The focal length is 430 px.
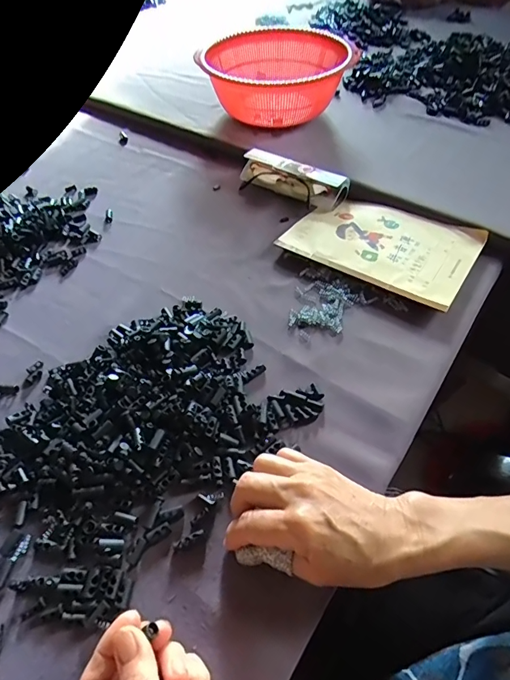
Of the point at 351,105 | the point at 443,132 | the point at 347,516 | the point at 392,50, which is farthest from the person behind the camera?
the point at 392,50

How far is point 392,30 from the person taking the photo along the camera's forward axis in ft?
3.130

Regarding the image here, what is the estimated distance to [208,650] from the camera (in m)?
0.277

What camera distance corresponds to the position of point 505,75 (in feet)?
2.476

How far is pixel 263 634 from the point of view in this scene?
28.0 centimetres

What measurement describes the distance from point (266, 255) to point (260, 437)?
0.796 feet

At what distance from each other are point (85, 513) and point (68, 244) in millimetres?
356

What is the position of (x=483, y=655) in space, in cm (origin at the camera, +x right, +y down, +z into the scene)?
(14.9, 20.7, 27.9)

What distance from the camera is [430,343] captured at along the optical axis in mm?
426

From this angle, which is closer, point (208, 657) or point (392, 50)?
point (208, 657)

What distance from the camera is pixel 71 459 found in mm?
344

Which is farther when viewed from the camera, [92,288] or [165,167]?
[165,167]

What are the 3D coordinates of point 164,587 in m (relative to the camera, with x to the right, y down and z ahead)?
(-0.064, 0.177, 0.304)

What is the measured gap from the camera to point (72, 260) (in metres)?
0.530

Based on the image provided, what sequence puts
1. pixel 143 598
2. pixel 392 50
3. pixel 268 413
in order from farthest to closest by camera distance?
1. pixel 392 50
2. pixel 268 413
3. pixel 143 598

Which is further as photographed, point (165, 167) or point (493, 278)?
point (165, 167)

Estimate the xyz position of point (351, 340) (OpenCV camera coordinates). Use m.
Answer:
(0.099, 0.000, 0.436)

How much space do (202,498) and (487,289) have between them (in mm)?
384

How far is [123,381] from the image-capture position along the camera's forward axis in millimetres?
385

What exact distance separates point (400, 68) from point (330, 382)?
740 mm

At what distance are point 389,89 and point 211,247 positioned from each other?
0.501 meters

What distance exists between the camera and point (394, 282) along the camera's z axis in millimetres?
469

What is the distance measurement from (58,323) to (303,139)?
472mm
